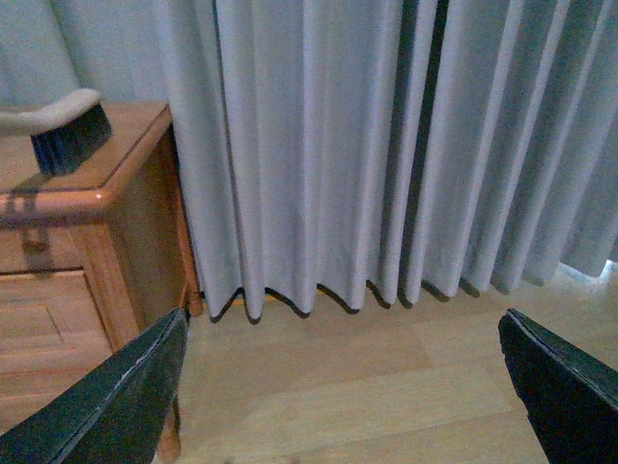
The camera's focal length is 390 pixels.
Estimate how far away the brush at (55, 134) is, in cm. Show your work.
Real span ≈ 7.5 cm
Edges: (48, 106), (67, 173)
Apparent span = √((67 − 48)² + (173 − 106)²) = 70 px
Distance = focal length × real span ÷ apparent span = 390 × 7.5 ÷ 70 = 41.8 cm
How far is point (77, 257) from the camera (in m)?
0.441
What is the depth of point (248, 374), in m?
0.817
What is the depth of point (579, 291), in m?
1.054
